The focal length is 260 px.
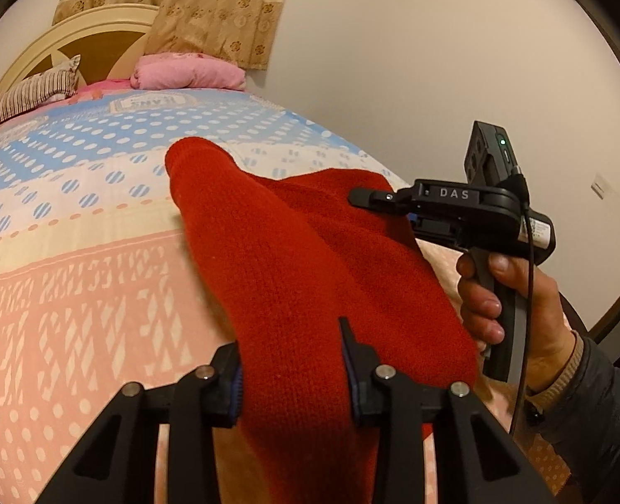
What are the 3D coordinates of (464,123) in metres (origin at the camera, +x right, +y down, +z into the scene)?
(0.804, -0.667, 1.017)

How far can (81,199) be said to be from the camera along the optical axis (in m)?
0.214

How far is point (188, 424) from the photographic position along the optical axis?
51 millimetres

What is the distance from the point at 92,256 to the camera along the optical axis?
0.171 m

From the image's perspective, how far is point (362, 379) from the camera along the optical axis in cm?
7.6

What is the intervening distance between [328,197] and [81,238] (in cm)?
24.7

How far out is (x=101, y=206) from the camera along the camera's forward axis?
0.723 ft

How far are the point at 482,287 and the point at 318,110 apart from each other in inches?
79.66

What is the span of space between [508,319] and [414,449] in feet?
0.535

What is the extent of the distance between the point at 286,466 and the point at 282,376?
0.121 feet

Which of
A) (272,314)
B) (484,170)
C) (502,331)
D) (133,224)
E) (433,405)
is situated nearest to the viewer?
(433,405)

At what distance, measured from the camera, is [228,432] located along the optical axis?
0.113 meters

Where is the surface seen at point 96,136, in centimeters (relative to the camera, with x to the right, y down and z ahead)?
(-44.1, -25.1, 35.1)

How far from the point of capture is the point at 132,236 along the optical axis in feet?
0.674

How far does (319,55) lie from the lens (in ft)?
5.108

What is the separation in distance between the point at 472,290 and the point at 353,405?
148 mm

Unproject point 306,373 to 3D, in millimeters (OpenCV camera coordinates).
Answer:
(-1, 41, 79)

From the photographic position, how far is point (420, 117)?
3.979 ft

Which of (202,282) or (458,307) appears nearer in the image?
(202,282)

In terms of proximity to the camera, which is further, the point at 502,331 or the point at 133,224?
the point at 133,224

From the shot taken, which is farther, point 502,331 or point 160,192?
point 160,192

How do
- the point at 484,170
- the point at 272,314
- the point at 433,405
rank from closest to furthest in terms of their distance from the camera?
1. the point at 433,405
2. the point at 272,314
3. the point at 484,170

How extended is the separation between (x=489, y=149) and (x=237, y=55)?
66.39 inches
